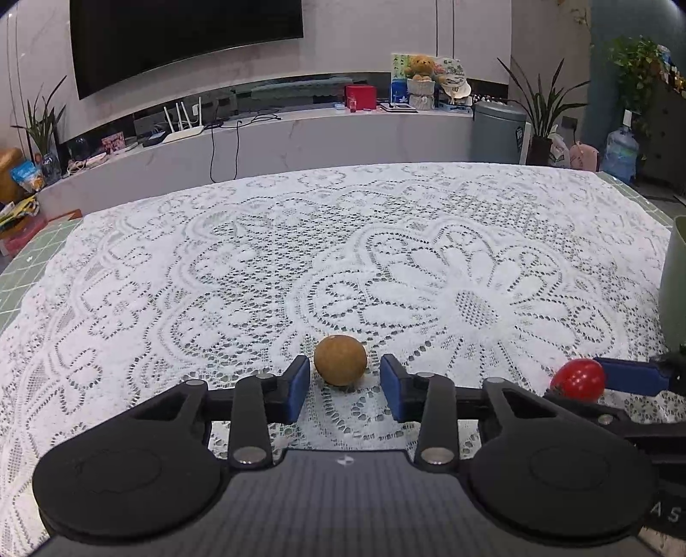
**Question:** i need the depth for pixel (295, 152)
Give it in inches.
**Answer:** 53.3 inches

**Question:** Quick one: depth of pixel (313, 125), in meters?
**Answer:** 1.289 meters

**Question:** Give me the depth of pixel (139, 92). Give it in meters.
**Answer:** 1.182 meters

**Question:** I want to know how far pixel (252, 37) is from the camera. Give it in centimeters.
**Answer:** 110.1 centimeters

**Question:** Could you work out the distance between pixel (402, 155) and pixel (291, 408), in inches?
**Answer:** 60.2 inches

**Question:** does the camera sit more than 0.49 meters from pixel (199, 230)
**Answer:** no

